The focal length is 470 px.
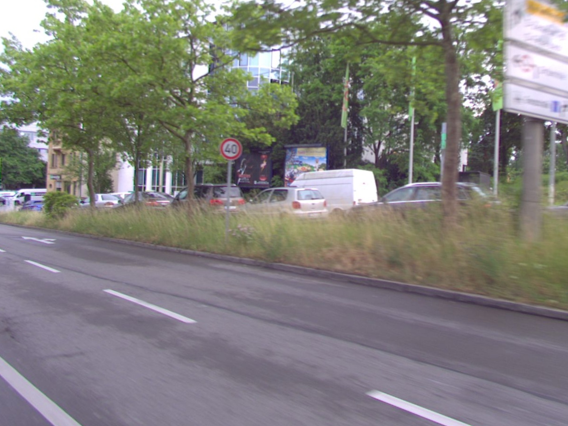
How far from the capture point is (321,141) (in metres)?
28.0

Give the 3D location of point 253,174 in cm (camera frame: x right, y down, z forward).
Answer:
(-204, -261, 3312)

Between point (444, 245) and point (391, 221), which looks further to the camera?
point (391, 221)

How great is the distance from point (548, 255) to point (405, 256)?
2579mm

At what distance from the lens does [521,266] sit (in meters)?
6.78

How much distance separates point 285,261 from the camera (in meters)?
10.7

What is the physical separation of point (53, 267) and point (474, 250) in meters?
9.81

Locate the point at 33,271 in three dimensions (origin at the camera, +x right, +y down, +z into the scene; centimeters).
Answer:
(-552, 125, 1130)

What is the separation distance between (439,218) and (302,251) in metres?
3.15

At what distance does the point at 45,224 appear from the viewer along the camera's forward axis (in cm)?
2816

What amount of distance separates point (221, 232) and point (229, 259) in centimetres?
138

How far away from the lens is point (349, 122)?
3327cm

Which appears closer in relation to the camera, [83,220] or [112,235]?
[112,235]

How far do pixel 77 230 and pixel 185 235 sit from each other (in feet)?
33.5

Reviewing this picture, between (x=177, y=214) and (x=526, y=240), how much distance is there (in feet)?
43.1

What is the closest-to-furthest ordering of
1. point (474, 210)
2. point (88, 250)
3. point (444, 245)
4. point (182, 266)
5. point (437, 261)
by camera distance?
point (437, 261)
point (444, 245)
point (474, 210)
point (182, 266)
point (88, 250)

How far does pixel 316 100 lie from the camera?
30.9 metres

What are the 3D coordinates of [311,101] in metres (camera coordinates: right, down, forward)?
(1.82, -7.08, 30.39)

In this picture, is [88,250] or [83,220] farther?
[83,220]

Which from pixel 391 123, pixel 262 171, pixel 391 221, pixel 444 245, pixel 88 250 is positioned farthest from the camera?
pixel 262 171

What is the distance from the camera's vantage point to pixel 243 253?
12061mm

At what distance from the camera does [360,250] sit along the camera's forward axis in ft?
31.8

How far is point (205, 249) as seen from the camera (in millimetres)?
13562
